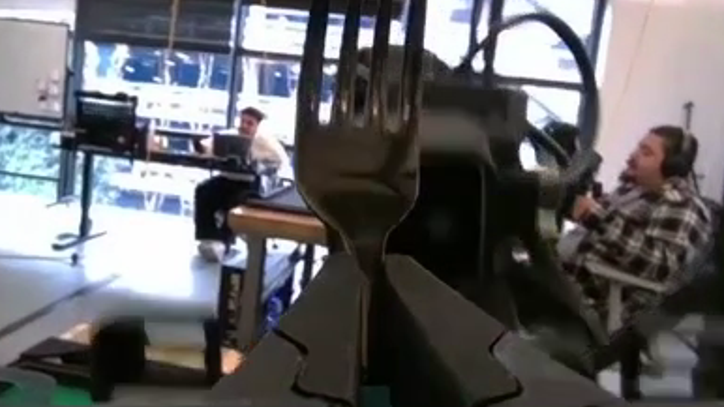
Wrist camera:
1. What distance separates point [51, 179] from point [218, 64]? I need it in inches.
About 61.0 inches apart.
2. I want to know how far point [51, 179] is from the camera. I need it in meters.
Point [51, 179] sits about 4.454 meters away.
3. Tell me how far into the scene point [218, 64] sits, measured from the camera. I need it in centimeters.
Maybe 464.6 centimeters.
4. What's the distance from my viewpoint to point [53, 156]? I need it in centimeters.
Estimated at 445.5 centimeters.
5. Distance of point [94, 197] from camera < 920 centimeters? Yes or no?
Yes.
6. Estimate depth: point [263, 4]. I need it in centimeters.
Approximately 468.1 centimeters.
